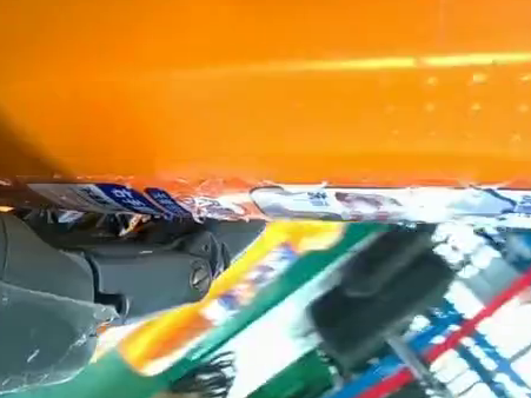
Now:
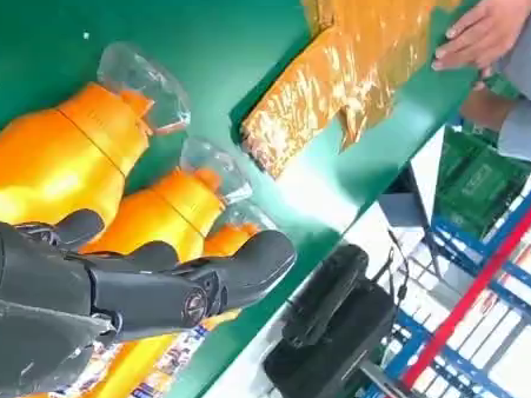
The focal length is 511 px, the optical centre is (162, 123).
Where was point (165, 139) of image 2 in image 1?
hidden
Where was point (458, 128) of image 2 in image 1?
out of view
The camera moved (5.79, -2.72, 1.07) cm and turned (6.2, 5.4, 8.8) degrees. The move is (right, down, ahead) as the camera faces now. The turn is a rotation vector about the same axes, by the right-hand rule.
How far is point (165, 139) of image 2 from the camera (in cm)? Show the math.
Same point in image 1: hidden, so can't triangulate
Depth: about 37.9 cm
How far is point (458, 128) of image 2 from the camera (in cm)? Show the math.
Same point in image 1: out of view, so can't triangulate
Depth: about 248.0 cm
